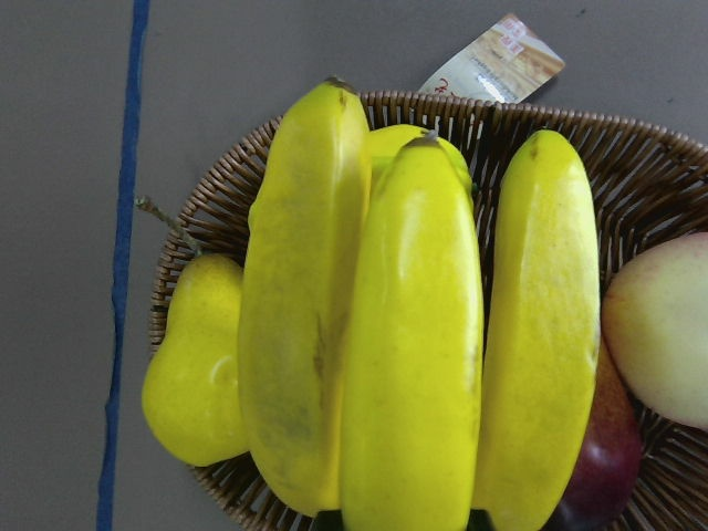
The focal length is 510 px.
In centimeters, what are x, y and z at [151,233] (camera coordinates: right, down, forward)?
(-11.9, -1.7, 29.9)

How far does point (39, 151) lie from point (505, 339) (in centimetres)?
28.6

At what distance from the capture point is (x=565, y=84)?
0.270 meters

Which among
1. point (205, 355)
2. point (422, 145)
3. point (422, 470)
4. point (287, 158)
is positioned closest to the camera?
point (422, 470)

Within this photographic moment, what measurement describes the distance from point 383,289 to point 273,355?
64mm

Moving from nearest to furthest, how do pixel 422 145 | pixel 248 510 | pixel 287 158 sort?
pixel 422 145 → pixel 287 158 → pixel 248 510

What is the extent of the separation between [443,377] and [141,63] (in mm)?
265

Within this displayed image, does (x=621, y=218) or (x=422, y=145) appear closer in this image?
(x=422, y=145)

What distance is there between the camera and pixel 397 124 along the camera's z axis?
239 mm

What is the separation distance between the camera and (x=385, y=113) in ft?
0.803

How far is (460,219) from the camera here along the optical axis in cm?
13.5

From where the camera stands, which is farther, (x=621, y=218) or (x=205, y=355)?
(x=621, y=218)

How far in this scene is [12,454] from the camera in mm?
314

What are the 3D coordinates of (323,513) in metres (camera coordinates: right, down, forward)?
(-0.009, 0.069, 0.140)

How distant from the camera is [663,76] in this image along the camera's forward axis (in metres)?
0.265

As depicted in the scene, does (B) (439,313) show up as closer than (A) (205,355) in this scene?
Yes

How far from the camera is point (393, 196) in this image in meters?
0.138

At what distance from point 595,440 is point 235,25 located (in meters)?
0.278

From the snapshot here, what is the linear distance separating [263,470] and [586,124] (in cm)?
20.1

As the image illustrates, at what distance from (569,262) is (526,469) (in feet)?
0.254

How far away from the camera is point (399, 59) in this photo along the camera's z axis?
0.915 ft

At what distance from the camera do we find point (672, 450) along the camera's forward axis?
0.852 ft

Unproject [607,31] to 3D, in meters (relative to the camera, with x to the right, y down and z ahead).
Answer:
(0.132, -0.122, 0.267)
